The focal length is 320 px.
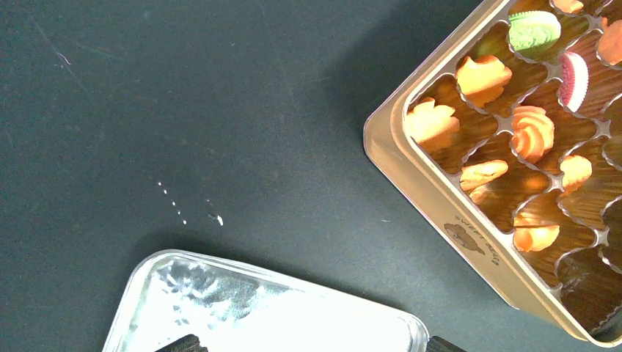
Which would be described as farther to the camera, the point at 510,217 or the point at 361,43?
the point at 361,43

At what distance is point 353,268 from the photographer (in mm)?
204

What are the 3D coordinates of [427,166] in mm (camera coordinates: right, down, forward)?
(55, -6, 155)

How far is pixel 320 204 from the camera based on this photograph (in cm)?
20.1

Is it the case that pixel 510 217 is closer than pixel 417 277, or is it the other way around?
pixel 510 217

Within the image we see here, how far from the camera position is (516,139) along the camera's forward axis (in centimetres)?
18.6

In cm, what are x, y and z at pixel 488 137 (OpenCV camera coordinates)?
(9.3, -2.2, 16.9)

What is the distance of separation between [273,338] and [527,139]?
191 millimetres

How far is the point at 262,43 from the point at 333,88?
2.03 inches

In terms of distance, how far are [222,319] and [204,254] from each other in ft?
0.130

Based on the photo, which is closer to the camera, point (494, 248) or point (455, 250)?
point (494, 248)

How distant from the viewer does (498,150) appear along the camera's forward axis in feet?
0.574

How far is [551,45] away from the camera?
18.8 cm

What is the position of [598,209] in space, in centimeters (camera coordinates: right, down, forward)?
(16.7, 1.8, 18.4)

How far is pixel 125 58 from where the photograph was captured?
182mm

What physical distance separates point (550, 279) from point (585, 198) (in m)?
0.057

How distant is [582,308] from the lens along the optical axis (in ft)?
0.622

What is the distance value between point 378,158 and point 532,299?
0.119 m

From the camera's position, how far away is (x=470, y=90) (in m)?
0.184

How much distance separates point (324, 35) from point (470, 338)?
226 millimetres

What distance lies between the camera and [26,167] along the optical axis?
0.565ft
